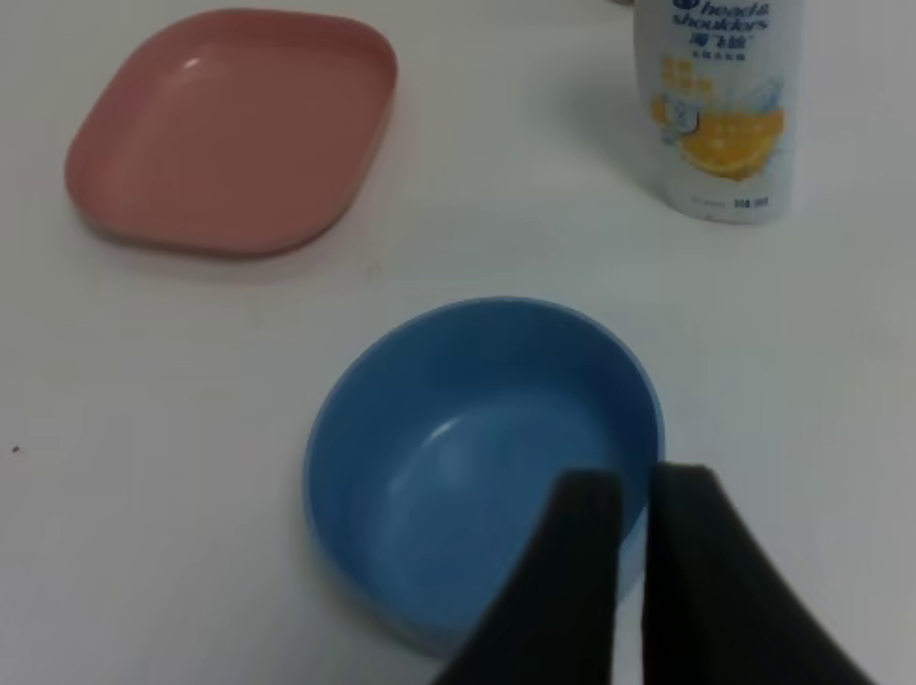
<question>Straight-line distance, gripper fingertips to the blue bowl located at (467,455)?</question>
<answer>roughly 11.5 in</answer>
